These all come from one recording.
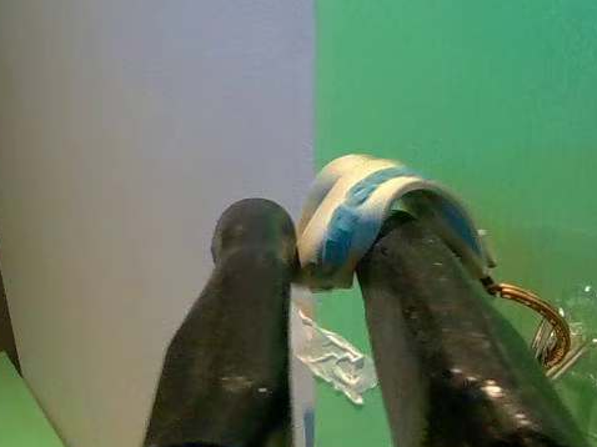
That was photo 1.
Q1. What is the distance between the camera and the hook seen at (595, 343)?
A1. 139 mm

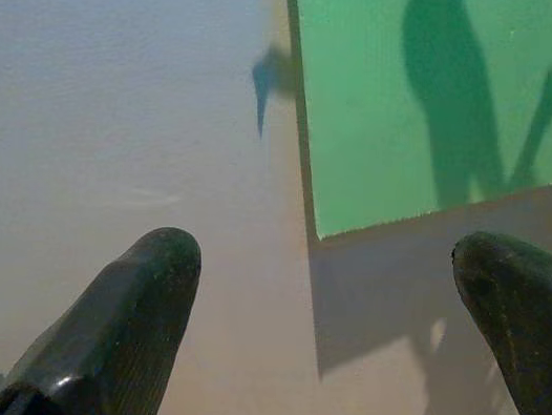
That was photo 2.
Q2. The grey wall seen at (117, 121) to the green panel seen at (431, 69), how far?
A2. 241 mm

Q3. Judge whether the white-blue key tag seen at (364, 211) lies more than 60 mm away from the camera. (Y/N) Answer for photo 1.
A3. Y

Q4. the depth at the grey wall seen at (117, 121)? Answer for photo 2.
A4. 336 mm

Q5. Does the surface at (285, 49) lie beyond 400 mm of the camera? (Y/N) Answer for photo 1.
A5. N

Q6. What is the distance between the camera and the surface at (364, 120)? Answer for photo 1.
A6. 184 mm

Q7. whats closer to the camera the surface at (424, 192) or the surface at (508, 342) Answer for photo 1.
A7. the surface at (508, 342)

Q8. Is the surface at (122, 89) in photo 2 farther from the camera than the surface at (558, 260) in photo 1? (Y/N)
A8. Y

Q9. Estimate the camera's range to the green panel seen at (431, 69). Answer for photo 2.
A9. 312 mm

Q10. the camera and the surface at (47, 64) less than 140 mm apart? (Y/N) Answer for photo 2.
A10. N

